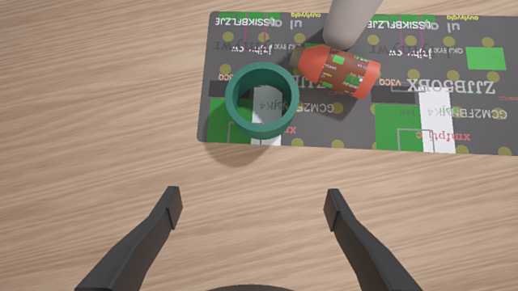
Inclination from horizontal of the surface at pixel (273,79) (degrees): 90
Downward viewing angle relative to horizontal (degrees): 79
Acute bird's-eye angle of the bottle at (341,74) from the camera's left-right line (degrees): 22
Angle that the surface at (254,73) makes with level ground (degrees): 89
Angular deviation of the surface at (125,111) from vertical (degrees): 90
